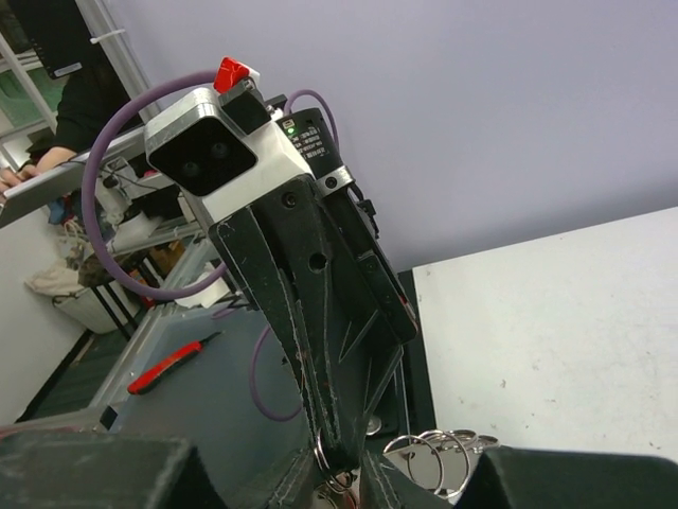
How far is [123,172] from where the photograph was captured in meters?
0.846

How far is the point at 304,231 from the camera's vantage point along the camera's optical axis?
0.179 meters

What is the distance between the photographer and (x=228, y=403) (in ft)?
2.163

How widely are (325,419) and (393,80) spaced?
607mm

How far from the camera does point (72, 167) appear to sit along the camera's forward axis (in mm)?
726

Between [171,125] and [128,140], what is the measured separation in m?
0.735

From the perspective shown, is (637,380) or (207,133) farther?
(637,380)

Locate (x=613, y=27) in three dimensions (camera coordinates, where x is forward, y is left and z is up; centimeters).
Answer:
(59.4, -40.0, 32.6)

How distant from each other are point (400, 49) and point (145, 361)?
738 millimetres

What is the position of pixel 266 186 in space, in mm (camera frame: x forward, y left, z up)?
(192, 32, 31)

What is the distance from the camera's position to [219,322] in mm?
861

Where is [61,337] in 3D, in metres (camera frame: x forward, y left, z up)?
(2.686, 1.791, -0.552)

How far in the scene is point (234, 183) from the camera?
0.195m

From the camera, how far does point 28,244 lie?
2.597 m

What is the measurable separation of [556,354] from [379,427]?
247mm

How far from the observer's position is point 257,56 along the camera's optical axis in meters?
0.633

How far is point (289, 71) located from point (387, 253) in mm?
374

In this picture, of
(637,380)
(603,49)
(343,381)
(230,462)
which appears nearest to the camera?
(343,381)

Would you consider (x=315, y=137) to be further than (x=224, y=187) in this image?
Yes

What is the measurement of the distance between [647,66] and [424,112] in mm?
336

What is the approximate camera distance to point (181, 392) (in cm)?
71.6

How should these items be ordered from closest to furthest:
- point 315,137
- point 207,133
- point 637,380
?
1. point 207,133
2. point 315,137
3. point 637,380

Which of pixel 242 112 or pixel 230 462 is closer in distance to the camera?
pixel 242 112
